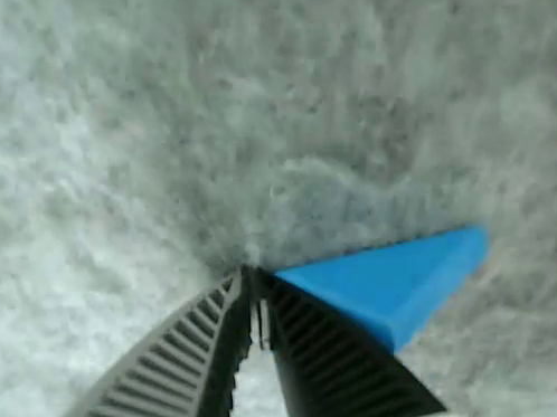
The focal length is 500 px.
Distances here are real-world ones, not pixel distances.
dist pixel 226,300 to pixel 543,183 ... 0.070 meters
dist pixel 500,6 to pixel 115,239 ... 0.084 meters
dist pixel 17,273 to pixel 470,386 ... 0.120 meters
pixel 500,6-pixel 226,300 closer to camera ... pixel 500,6
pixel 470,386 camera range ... 0.141 meters
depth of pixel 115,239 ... 0.107 meters
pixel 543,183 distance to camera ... 0.102 meters
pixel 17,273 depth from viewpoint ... 0.112 meters
